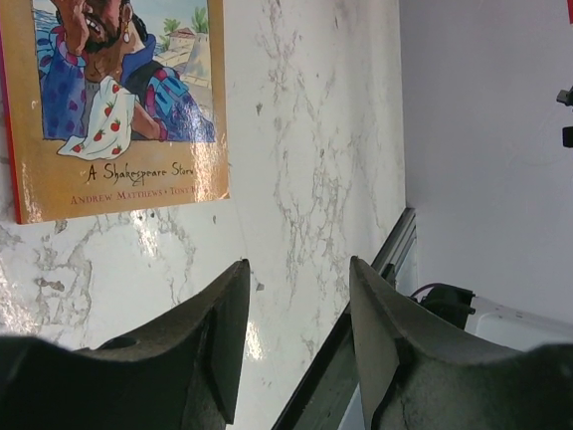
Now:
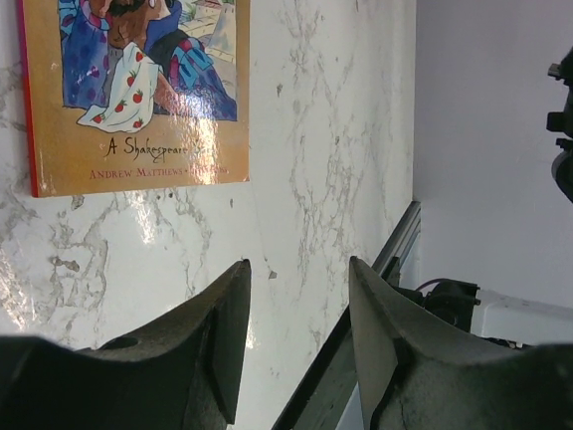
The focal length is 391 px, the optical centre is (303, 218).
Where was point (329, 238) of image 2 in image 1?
[318, 248]
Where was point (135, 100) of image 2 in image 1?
[113, 128]
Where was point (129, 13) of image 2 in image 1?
[105, 49]
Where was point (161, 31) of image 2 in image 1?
[136, 63]
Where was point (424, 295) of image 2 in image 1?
[418, 300]
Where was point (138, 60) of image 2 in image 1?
[115, 91]
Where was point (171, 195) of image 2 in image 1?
[153, 215]
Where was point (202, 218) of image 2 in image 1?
[185, 235]
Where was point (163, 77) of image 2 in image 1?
[140, 105]
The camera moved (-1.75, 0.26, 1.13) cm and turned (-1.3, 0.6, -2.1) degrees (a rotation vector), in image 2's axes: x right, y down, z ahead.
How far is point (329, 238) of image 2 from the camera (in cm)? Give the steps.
In image 1: (318, 248)
Lens distortion: small
With the camera's turn undone = (318, 248) rotated by (1.3, -0.6, 2.1) degrees = (313, 240)
Shift in x = 313 − 329 = -16 px
Pixels from centre = 313 − 303 = 10 px
Depth = (focal length × move right − pixels from centre × move ahead) / shift = (391 × (-1.75) − 10 × 1.13) / (-16) = (-684.25 − 11.3) / (-16) = -695.55 / (-16) = 43.5 cm
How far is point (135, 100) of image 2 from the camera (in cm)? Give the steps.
In image 1: (113, 128)
Lens distortion: small
With the camera's turn undone = (113, 128) rotated by (1.3, -0.6, 2.1) degrees = (110, 111)
Shift in x = 110 − 135 = -25 px
Pixels from centre = 110 − 303 = -193 px
Depth = (focal length × move right − pixels from centre × move ahead) / shift = (391 × (-1.75) − (-193) × 1.13) / (-25) = (-684.25 − (-218.09)) / (-25) = -466.16 / (-25) = 18.6 cm
